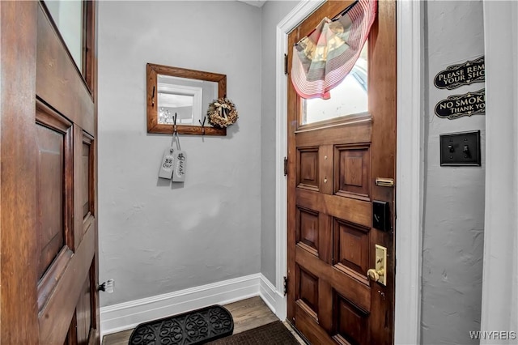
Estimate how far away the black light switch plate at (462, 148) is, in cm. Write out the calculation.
Edge pixels: (439, 148), (480, 148)
Real size ≈ 13.8 cm
Apparent size = 480 - 439 = 41 px
Focal length ≈ 240 px
Depth = focal length · real size / apparent size = 240 · 13.8 / 41 = 80.8 cm
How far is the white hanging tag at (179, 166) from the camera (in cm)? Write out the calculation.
Edge pixels: (182, 150), (177, 182)
Real size ≈ 24.6 cm
Apparent size = √((182 - 177)² + (182 - 150)²) = 32 px
Depth = focal length · real size / apparent size = 240 · 24.6 / 32 = 184.5 cm
